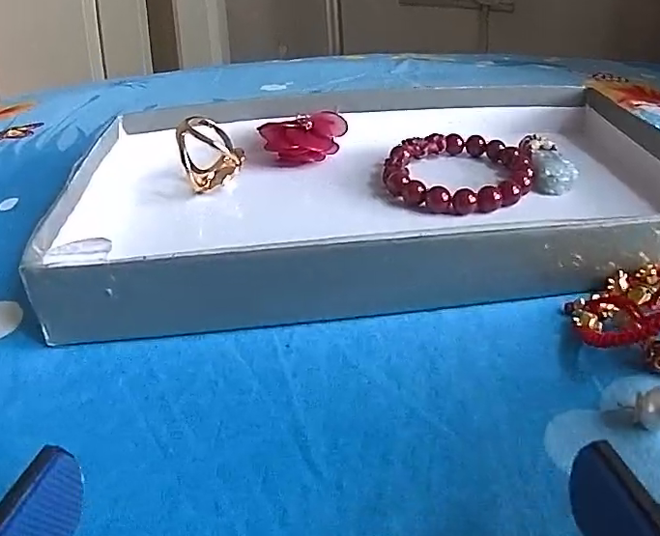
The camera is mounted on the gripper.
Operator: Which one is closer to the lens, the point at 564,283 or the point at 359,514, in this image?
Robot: point at 359,514
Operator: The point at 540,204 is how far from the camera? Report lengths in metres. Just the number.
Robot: 0.266
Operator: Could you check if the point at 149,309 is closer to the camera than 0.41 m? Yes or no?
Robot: Yes
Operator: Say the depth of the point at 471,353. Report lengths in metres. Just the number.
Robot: 0.185
